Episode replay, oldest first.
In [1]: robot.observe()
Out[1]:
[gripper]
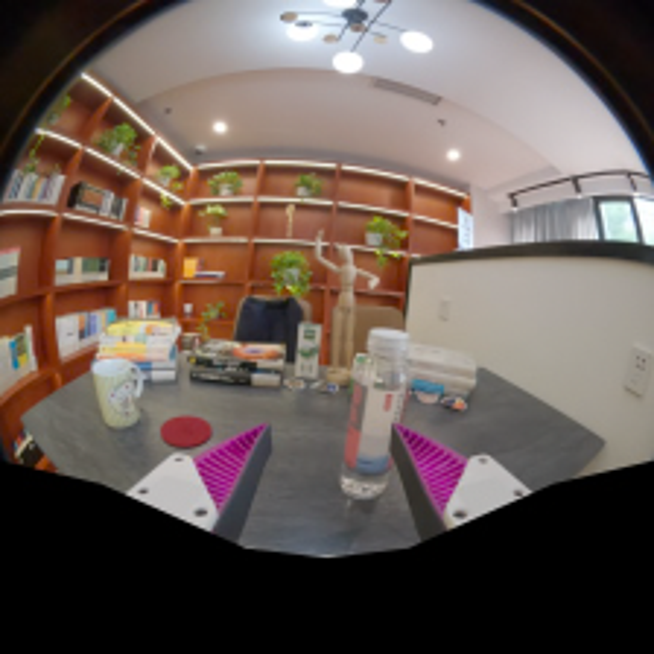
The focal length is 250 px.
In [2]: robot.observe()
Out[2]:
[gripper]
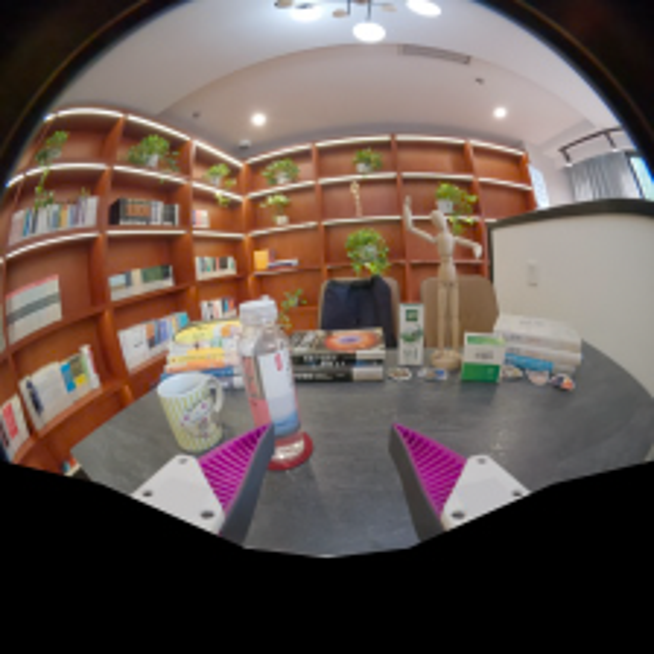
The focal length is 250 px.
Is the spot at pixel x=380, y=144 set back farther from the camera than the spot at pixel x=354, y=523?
Yes.

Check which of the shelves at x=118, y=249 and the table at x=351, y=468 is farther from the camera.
The shelves.

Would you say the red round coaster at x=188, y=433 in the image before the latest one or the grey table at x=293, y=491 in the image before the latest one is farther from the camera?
The red round coaster.

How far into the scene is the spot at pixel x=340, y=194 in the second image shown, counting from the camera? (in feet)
7.6 ft.

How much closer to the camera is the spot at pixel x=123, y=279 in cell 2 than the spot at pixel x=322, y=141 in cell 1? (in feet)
2.8 ft.

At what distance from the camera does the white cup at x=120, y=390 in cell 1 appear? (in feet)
0.9 ft.

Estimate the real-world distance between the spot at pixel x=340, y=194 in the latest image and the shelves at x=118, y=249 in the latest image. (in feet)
6.7 ft.

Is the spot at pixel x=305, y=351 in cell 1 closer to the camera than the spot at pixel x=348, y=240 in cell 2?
Yes.

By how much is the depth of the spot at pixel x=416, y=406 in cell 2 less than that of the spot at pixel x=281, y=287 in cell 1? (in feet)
6.3 ft.

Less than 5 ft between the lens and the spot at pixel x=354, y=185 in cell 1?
No.

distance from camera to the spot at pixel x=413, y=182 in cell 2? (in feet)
7.0 ft.

